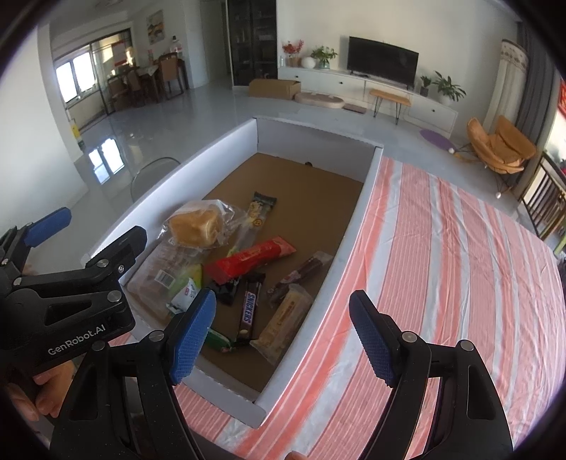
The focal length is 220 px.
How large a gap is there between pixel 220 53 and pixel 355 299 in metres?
4.85

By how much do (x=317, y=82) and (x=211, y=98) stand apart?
1599 millimetres

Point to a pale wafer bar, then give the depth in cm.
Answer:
(283, 324), 25.9 cm

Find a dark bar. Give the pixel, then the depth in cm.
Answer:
[301,274], 30.9 cm

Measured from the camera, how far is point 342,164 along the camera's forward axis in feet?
1.48

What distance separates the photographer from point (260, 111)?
7.150 ft

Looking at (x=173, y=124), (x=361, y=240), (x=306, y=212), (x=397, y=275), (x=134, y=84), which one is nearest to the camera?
(x=397, y=275)

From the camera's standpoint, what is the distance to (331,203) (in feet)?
1.37

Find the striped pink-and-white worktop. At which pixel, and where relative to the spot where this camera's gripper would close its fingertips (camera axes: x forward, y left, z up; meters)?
(442,248), offset (0.218, -0.323, 0.009)

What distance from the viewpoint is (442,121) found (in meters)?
1.81

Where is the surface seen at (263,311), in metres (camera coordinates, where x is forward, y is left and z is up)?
(0.283, 0.023, -0.104)

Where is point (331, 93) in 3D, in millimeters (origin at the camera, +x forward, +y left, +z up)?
(2329, -660, 1800)

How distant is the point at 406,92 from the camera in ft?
6.01

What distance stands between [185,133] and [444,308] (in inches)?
96.68

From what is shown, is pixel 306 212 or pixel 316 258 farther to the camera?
pixel 306 212

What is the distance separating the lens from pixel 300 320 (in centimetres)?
26.1

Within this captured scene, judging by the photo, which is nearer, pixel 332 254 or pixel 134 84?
pixel 332 254

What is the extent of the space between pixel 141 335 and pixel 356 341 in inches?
10.39

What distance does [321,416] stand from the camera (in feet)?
0.64

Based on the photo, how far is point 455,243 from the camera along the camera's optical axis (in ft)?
1.16
